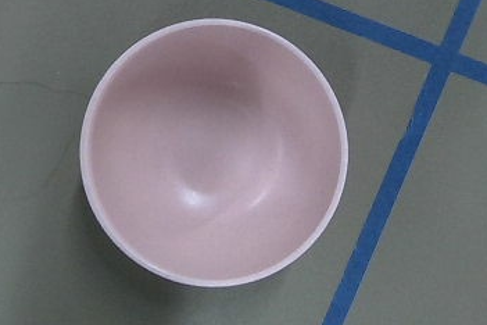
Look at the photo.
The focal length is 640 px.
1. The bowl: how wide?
13 cm
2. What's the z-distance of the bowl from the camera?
34 cm
